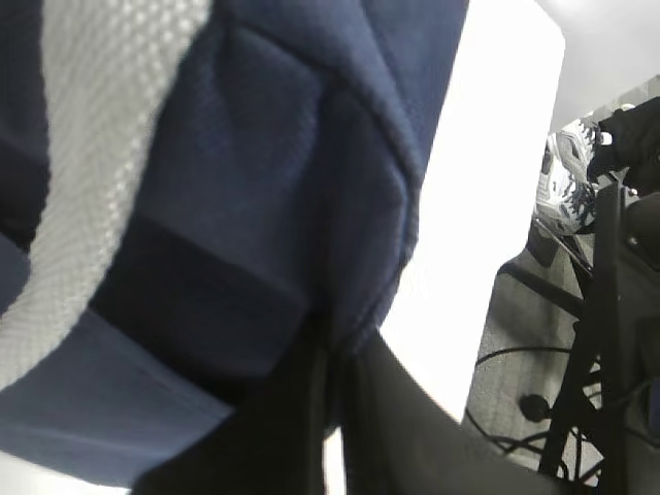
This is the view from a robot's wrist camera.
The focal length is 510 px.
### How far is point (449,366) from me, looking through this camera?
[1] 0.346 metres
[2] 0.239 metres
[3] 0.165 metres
1

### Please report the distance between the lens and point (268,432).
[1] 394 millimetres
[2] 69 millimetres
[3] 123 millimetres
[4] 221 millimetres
2

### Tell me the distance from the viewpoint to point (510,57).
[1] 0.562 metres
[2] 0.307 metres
1

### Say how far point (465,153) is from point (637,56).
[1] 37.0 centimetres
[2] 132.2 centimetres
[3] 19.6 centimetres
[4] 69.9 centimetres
1

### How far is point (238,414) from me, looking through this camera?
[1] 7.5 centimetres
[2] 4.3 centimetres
1

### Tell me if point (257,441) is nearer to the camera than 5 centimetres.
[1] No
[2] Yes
1

